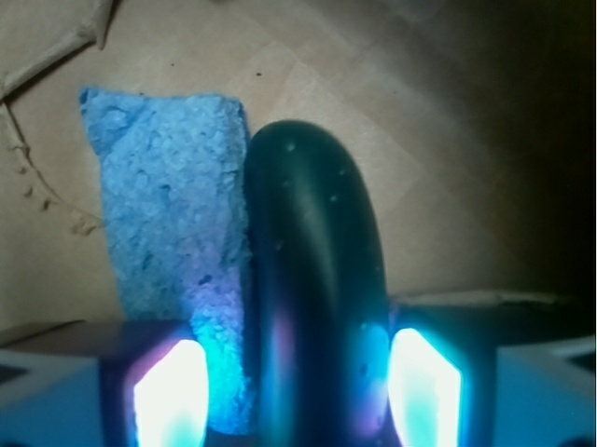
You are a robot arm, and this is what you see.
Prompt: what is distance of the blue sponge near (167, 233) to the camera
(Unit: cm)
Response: ~7.0 cm.

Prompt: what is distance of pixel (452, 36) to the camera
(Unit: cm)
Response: ~9.0 cm.

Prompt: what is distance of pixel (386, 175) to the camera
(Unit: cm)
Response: ~8.9 cm.

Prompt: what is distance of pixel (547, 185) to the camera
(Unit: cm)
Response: ~9.2 cm.

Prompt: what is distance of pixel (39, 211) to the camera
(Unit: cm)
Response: ~8.0 cm.

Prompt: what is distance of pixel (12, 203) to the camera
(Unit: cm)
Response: ~7.9 cm.

